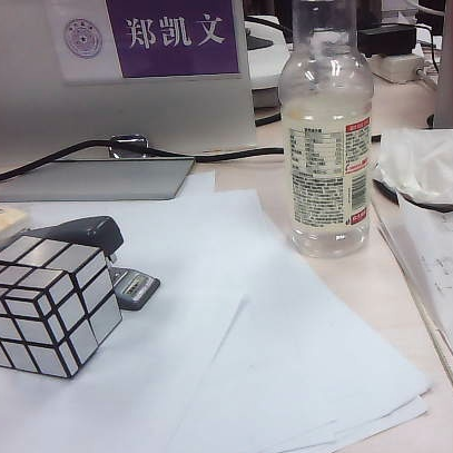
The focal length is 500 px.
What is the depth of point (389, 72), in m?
0.78
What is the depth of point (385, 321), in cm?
32.6
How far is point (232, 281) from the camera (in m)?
0.37
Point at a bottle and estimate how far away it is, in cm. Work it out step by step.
Position in the image: (327, 78)
Endpoints: (283, 128), (370, 128)
Span in pixels = 370 - 283 = 87 px
Real span ~ 5.9 cm
Depth = focal length * real span / span in pixels = 500 * 5.9 / 87 = 33.9 cm
